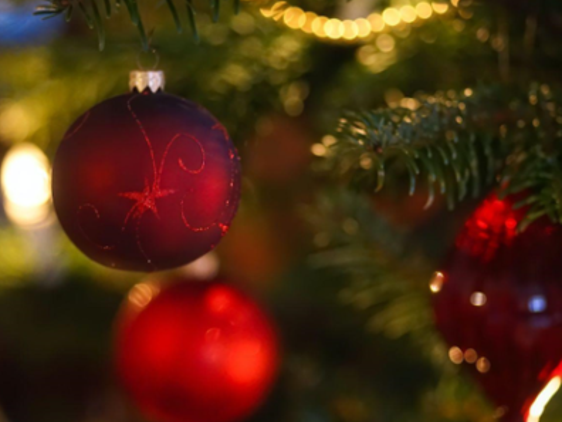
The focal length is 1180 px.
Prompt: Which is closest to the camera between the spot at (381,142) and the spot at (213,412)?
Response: The spot at (381,142)

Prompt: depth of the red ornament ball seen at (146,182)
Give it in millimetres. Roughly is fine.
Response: 433 millimeters

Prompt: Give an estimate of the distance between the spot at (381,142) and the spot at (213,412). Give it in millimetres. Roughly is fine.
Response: 210 millimeters

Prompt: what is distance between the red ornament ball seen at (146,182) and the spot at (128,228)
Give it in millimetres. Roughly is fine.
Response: 18 millimeters

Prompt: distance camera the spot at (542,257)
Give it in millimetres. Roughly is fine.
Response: 459 millimeters

